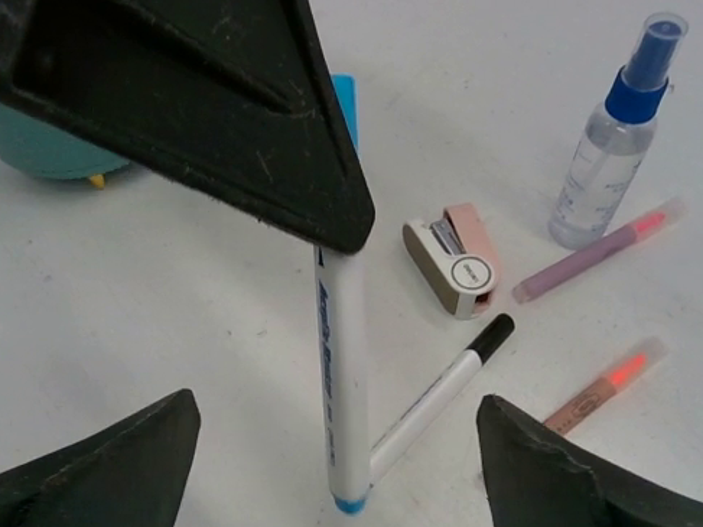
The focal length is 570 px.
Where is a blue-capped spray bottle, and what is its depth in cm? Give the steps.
Pixel: (615, 136)
Opposite edges: (589, 115), (649, 145)
Size in the image = √((649 - 589)² + (145 - 115)²) = 67 px
True size ≈ 3.1 cm
Depth = focal length × true size / size in the image = 570 × 3.1 / 67 = 26.4 cm
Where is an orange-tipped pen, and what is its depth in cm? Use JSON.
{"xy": [605, 381], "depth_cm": 28.5}
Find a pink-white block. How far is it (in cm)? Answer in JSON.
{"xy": [453, 259], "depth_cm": 30.3}
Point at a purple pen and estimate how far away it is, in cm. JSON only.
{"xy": [598, 251], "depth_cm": 32.2}
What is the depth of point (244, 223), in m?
0.357
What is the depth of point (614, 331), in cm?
30.8
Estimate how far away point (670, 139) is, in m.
0.368
